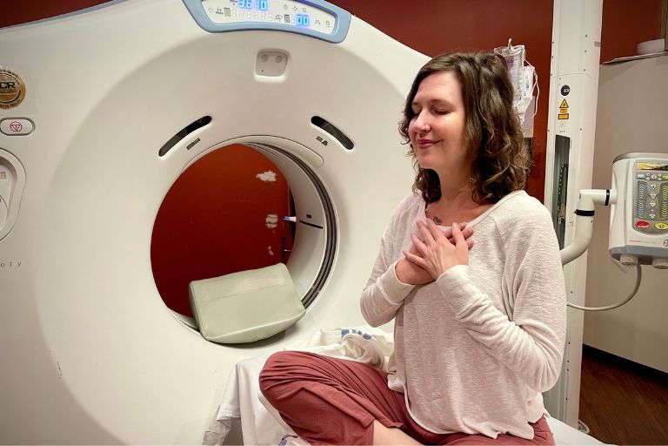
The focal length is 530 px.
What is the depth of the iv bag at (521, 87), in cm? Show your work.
Opposite edges: (499, 46), (531, 137)
Physical size ≈ 31.8 cm
Apparent size = √((531 - 499)² + (137 - 46)²) = 96 px
Depth = focal length · physical size / apparent size = 530 · 31.8 / 96 = 175.6 cm
